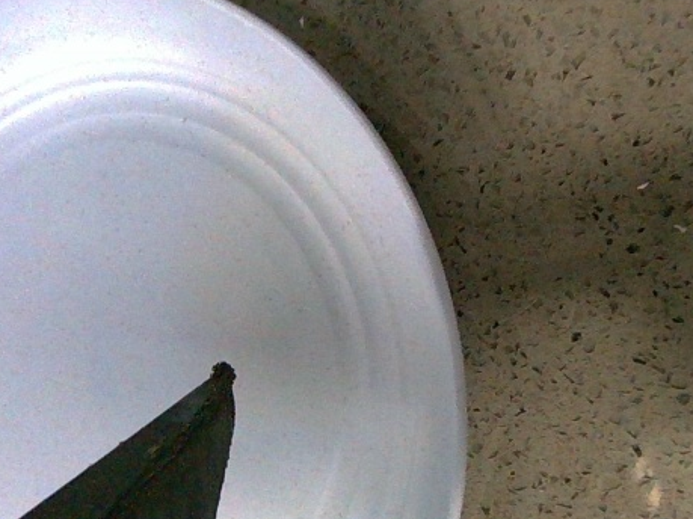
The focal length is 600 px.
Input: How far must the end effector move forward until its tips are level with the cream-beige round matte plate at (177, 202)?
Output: I'd say 7.6 centimetres.
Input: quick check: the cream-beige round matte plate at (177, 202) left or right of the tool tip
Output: For the cream-beige round matte plate at (177, 202), it's left.
